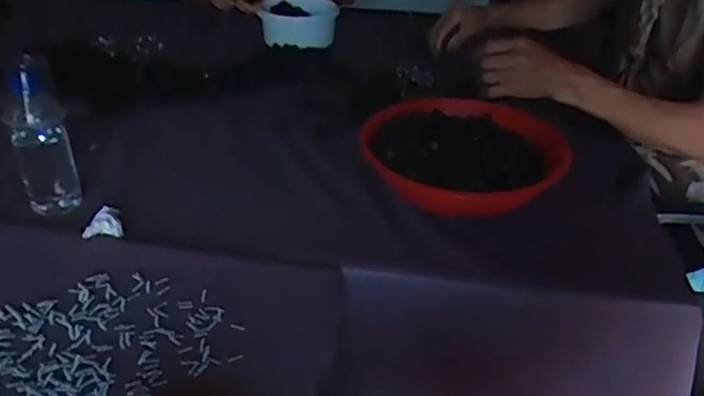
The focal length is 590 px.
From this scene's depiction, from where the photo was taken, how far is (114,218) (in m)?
0.651

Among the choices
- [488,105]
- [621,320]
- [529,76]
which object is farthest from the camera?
[488,105]

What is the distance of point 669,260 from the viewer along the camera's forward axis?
2.775 ft

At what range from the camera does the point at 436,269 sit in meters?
0.636

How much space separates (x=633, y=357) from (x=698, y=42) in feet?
1.302

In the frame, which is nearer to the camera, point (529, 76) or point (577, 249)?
point (529, 76)

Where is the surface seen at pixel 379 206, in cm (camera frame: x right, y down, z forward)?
(3.5, 1.1, 76.0)

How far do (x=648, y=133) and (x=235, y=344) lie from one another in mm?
560

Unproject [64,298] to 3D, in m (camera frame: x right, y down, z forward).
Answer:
(-0.277, 0.097, 0.566)

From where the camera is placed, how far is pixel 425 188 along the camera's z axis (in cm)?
64.8

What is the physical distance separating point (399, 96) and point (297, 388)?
2.208 ft

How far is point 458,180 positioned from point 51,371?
0.420 meters

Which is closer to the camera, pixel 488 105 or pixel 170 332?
pixel 170 332

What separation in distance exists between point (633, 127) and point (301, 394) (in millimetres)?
514

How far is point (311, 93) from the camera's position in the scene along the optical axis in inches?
42.61

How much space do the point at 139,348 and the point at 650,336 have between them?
512mm

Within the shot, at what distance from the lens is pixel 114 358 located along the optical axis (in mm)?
509

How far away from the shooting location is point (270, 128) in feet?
2.827

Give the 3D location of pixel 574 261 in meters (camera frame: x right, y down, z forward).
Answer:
(0.321, 0.092, 0.847)

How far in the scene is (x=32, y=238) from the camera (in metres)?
0.643

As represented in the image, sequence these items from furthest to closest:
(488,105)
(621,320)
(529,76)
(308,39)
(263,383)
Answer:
(308,39) > (488,105) > (529,76) > (621,320) > (263,383)

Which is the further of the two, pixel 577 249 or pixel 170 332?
pixel 577 249

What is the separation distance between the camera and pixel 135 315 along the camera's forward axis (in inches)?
21.75
